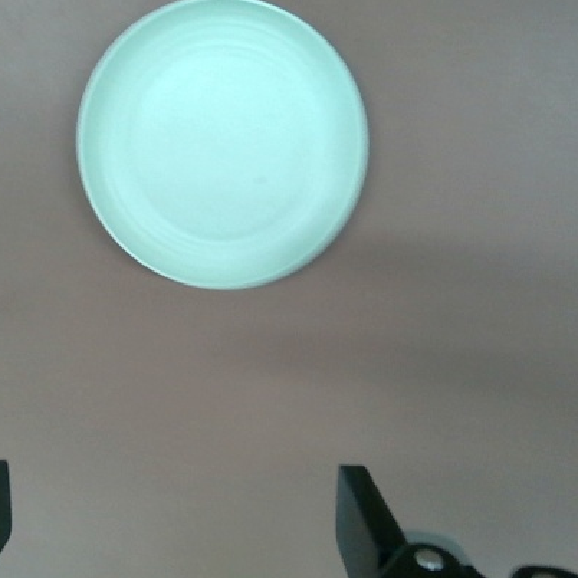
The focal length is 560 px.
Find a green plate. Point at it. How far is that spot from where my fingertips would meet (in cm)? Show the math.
Where the fingertips would meet: at (178, 475), depth ≈ 16.4 cm
Green plate: at (225, 141), depth ≈ 45.6 cm
Forward = object depth − fingertip depth = 45.6 − 16.4 = 29.2 cm
Right of the fingertips ≈ 1.9 cm
Down from the fingertips ≈ -16.7 cm
Distance = √(forward² + right² + down²) = √(29.2² + 1.9² + (-16.7)²) = 33.7 cm
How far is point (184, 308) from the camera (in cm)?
50.1
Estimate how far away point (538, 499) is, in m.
0.531
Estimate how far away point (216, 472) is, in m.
0.544
